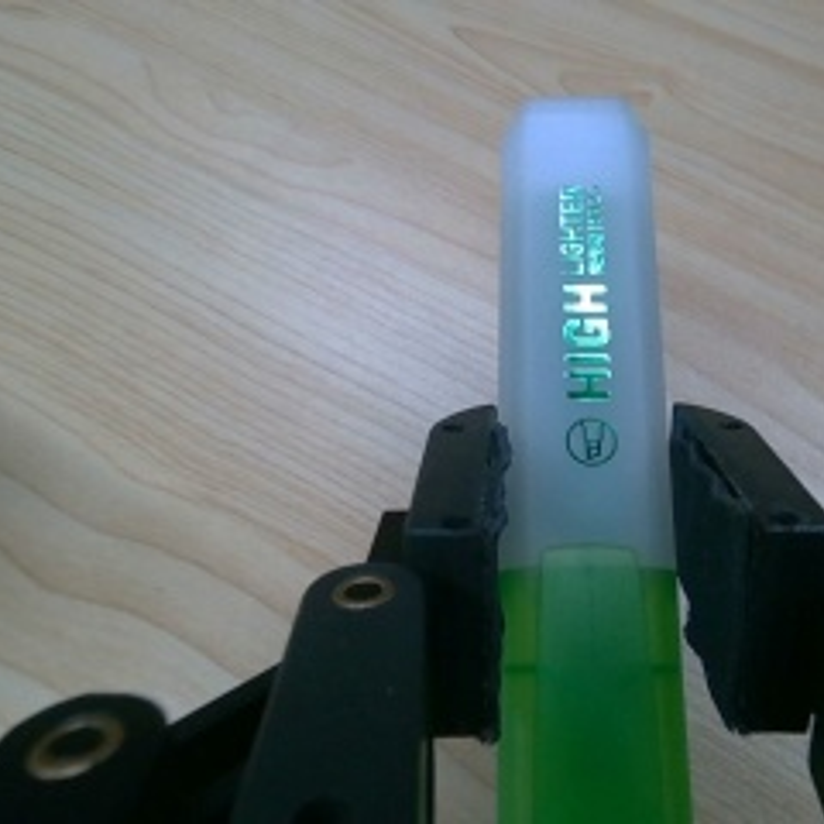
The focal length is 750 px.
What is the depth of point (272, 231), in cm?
19.4
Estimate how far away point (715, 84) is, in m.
0.22
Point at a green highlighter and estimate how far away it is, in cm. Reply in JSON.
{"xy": [595, 746], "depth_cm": 7.3}
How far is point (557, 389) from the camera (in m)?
0.09
